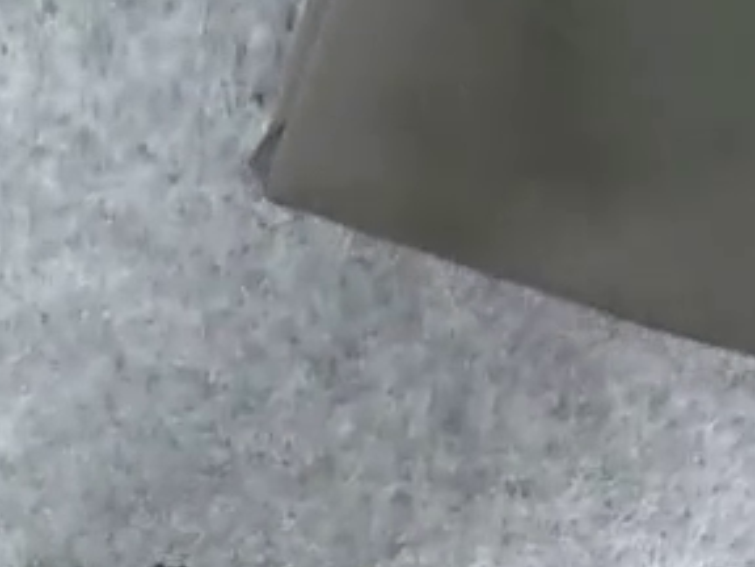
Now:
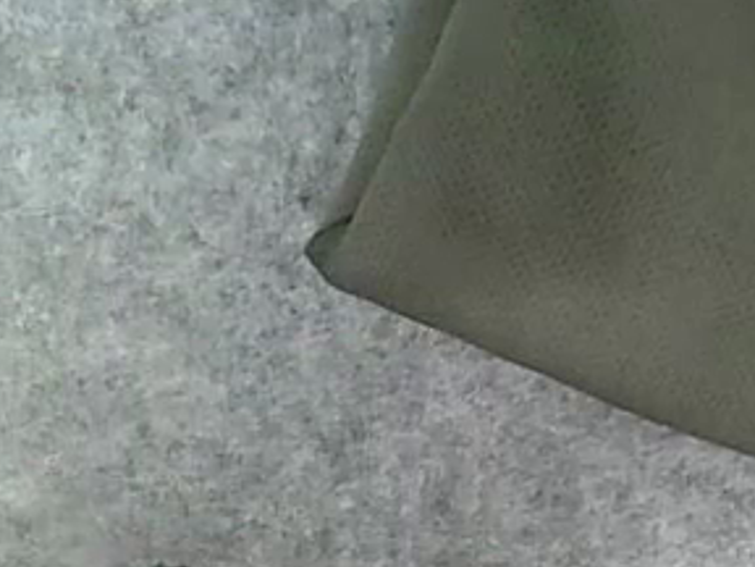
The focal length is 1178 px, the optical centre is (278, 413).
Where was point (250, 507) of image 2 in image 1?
[243, 436]
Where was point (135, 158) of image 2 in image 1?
[64, 67]
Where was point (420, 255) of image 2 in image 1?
[368, 165]
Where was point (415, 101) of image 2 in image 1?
out of view
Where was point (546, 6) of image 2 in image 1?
out of view
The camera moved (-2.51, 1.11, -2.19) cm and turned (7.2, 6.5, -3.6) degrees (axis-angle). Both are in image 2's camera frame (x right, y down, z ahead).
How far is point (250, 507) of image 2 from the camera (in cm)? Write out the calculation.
Match in image 1: (243, 436)
Lens distortion: small
Without the rotation = (243, 436) rotated by (-7.2, -6.5, 3.6) degrees = (101, 580)
Shift in x = 101 - 250 = -149 px
Pixels from centre = 101 - 278 = -177 px
Depth = (focal length × move right - pixels from centre × move ahead) / shift = (1178 × (-2.51) - (-177) × (-2.19)) / (-149) = (-2956.78 - 387.63) / (-149) = -3344.41 / (-149) = 22.4 cm
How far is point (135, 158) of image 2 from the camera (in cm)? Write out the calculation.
Match in image 1: (64, 67)
Lens distortion: small
Without the rotation = (64, 67) rotated by (-7.2, -6.5, 3.6) degrees = (-51, 199)
Shift in x = -51 - 135 = -186 px
Pixels from centre = -51 - 278 = -329 px
Depth = (focal length × move right - pixels from centre × move ahead) / shift = (1178 × (-2.51) - (-329) × (-2.19)) / (-186) = (-2956.78 - 720.51) / (-186) = -3677.29 / (-186) = 19.8 cm
